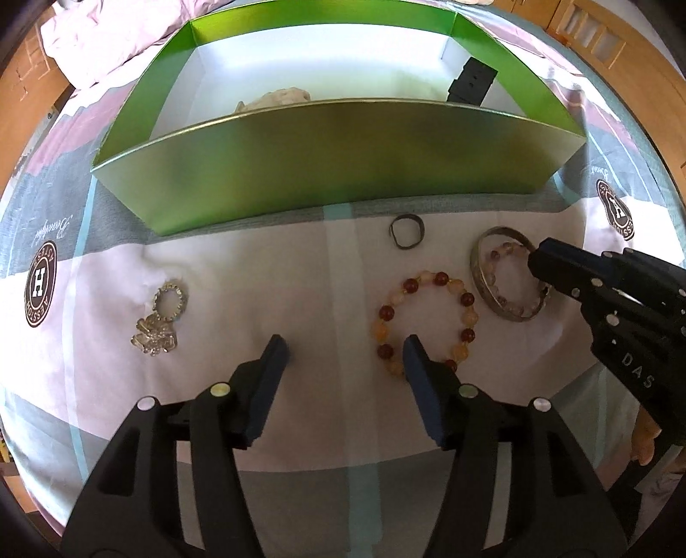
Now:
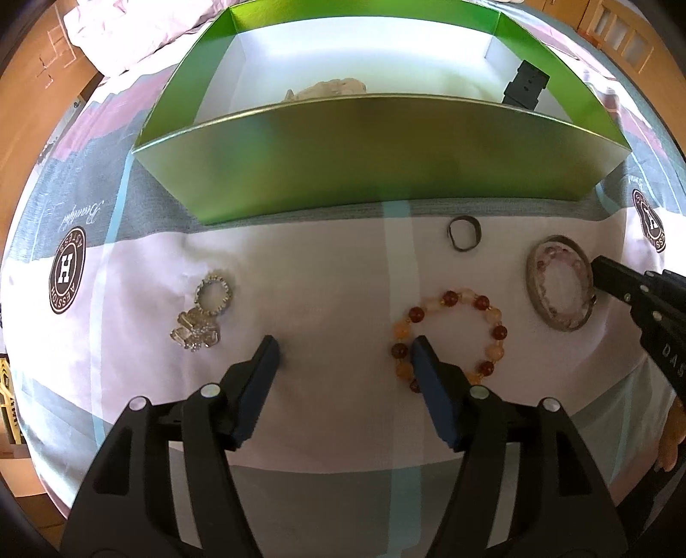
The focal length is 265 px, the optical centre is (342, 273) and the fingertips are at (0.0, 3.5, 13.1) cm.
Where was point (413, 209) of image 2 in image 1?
[355, 210]
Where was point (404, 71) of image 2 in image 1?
[355, 76]
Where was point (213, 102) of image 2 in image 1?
[171, 116]
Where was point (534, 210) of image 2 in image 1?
[483, 204]
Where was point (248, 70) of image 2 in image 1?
[206, 82]
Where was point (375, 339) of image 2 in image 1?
[324, 338]
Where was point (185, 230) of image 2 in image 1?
[144, 241]
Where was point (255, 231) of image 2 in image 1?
[207, 240]
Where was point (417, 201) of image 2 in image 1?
[359, 202]
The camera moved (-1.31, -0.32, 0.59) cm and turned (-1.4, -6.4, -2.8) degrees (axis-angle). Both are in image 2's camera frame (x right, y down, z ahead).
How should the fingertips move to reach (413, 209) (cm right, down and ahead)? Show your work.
Same point in image 1: (355, 210)
Lens distortion: too large to triangulate
Estimated depth ≈ 13.9 cm
Right of the camera ≈ 3.9 cm
Down from the camera ≈ -3.5 cm
Offset = (right, down, depth) − fingertips = (3.9, -3.5, 13.9) − (0.0, 3.5, 13.1) = (3.9, -7.0, 0.8) cm
Between the fingers? no
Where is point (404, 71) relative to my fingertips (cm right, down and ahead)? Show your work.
Same point in image 1: (355, 76)
Lens distortion: too large to triangulate
Estimated depth ≈ 18.0 cm
Right of the camera ≈ 5.5 cm
Down from the camera ≈ -18.0 cm
Offset = (right, down, depth) − fingertips = (5.5, -18.0, 18.0) − (0.0, 3.5, 13.1) = (5.5, -21.5, 4.9) cm
Between the fingers? no
